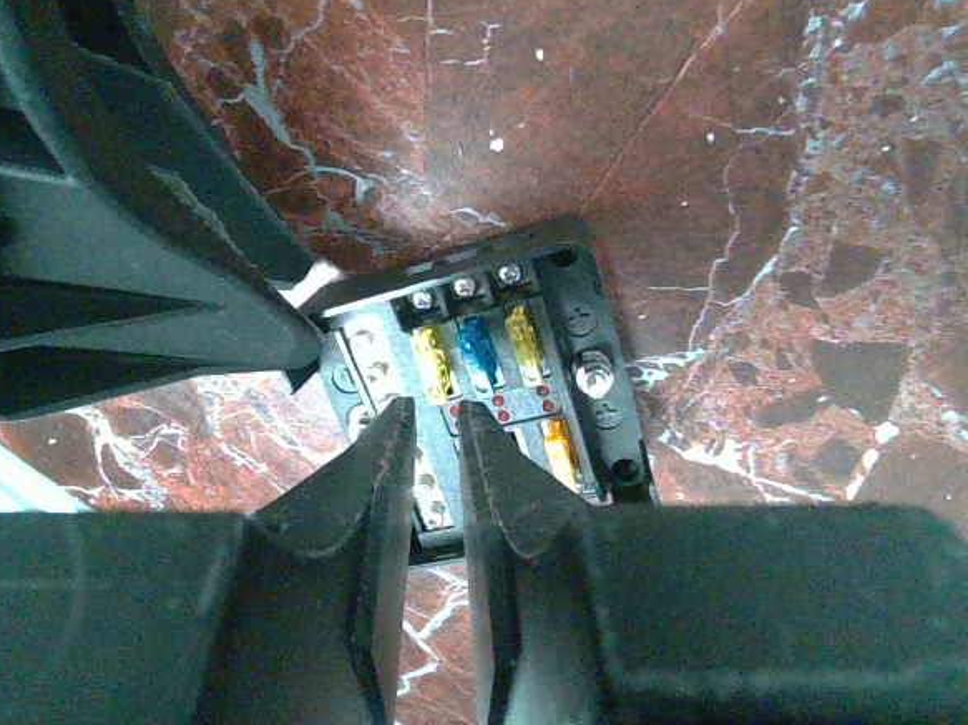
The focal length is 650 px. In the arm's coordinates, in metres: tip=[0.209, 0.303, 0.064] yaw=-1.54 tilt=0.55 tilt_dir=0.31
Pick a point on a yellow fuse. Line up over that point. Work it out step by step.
Yellow fuse: pixel (520, 327)
Where the gripper would land: (436, 367)
Offset right in the picture ~ 0.021 m
Offset up in the picture ~ 0.013 m
Picture right, in the arm's axes = (cos(yaw), sin(yaw)) = (cos(-1.54), sin(-1.54)) = (0.031, -1.000)
Picture up, in the arm's axes = (-sin(yaw), cos(yaw)) = (1.000, 0.031)
Move = offset right * picture right + offset up * picture up = 0.021 * (0.031, -1.000) + 0.013 * (1.000, 0.031) = (0.014, -0.021) m
Goal = tip + move = (0.209, 0.303) + (0.014, -0.021) = (0.223, 0.282) m
Length of the move = sqrt(0.014**2 + (-0.021)**2) = 0.025 m
Lined up before the move (within 0.02 m)? 0.025 >= 0.02, so no
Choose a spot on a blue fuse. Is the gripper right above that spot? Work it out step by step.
Blue fuse: pixel (475, 342)
Where the gripper would land: (436, 367)
Offset right in the picture ~ 0.010 m
Offset up in the picture ~ 0.009 m
Picture right, in the arm's axes = (cos(yaw), sin(yaw)) = (cos(-1.54), sin(-1.54)) = (0.031, -1.000)
Picture up, in the arm's axes = (-sin(yaw), cos(yaw)) = (1.000, 0.031)
Move = offset right * picture right + offset up * picture up = 0.010 * (0.031, -1.000) + 0.009 * (1.000, 0.031) = (0.009, -0.010) m
Goal = tip + move = (0.209, 0.303) + (0.009, -0.010) = (0.218, 0.293) m
Length of the move = sqrt(0.009**2 + (-0.010)**2) = 0.013 m
Lined up (within 0.02 m)? 0.013 < 0.02, so yes
